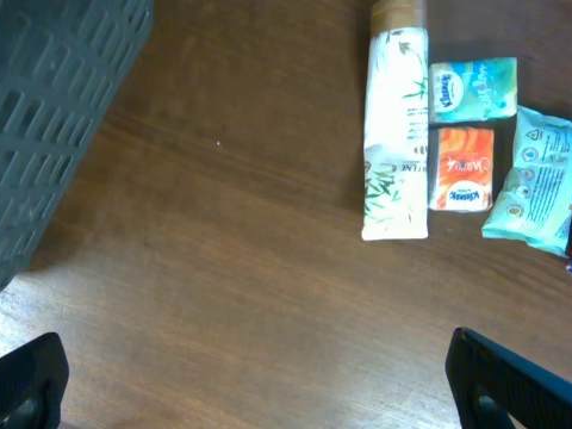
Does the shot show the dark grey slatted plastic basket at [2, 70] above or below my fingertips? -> above
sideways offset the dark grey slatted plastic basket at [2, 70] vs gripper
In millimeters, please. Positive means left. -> 133
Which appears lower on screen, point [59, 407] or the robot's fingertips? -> point [59, 407]
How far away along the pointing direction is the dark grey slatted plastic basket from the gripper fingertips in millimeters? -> 140
